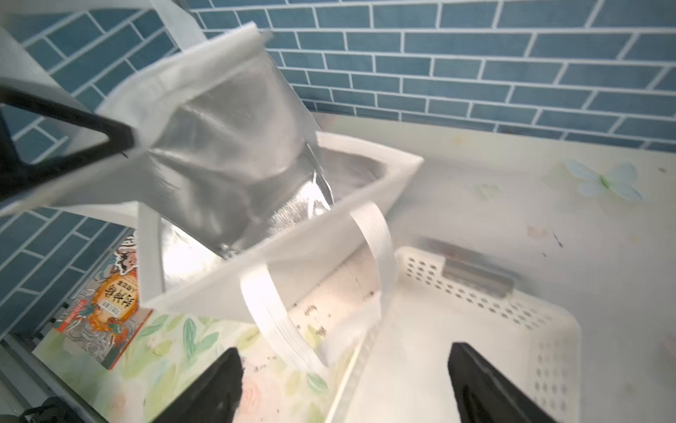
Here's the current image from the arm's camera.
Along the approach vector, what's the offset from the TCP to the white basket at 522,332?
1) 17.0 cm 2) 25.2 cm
1)
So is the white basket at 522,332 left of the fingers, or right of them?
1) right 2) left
1)
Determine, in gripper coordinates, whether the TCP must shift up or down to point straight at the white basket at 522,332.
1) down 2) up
1)
